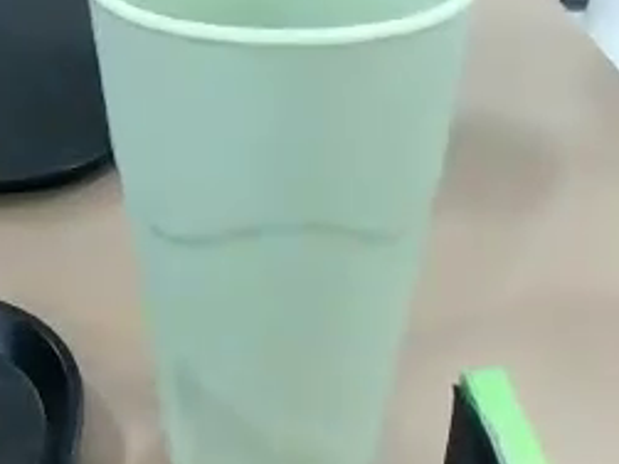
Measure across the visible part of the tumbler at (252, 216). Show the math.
Actual span ≈ 7.2 cm
Endpoints: (133, 238), (436, 184)
Apparent span = √((436 − 133)² + (238 − 184)²) = 308 px
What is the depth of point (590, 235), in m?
0.367
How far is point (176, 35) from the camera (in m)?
0.165
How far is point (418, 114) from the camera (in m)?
0.178
